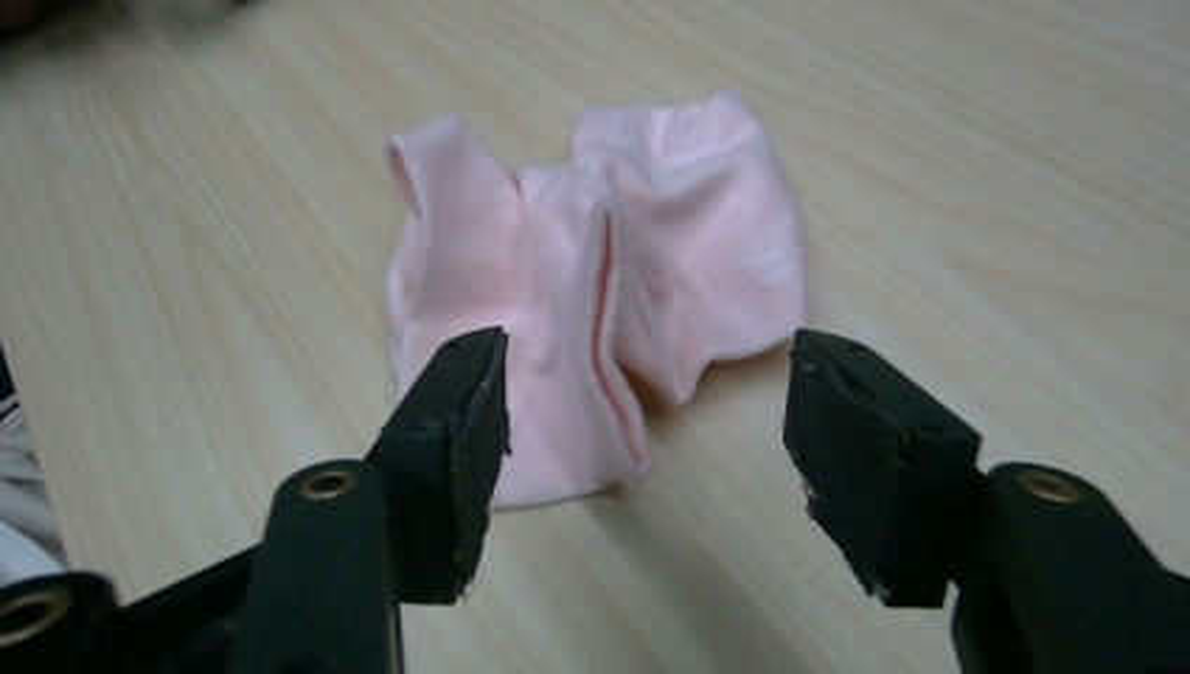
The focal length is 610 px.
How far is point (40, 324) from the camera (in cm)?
20.5
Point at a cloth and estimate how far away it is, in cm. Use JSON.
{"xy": [672, 245], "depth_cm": 18.3}
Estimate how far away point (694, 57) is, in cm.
23.0
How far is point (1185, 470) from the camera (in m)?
0.143
